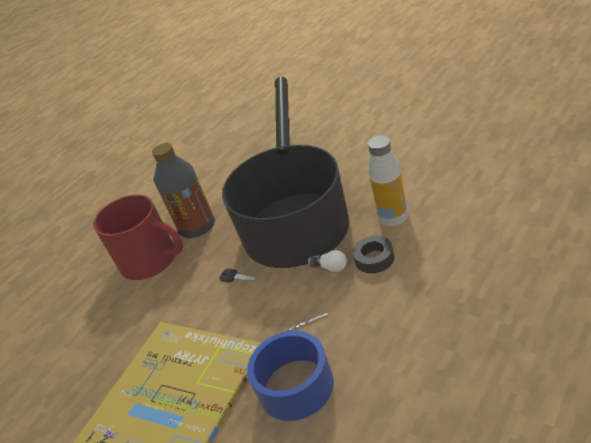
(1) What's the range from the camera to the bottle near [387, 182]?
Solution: 0.891 m
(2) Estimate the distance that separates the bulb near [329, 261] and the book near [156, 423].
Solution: 0.296 m
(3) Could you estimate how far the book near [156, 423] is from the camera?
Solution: 0.769 m
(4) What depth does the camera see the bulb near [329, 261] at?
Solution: 0.882 m
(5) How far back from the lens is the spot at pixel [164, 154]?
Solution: 0.955 m
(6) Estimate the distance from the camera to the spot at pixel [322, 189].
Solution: 1.022 m
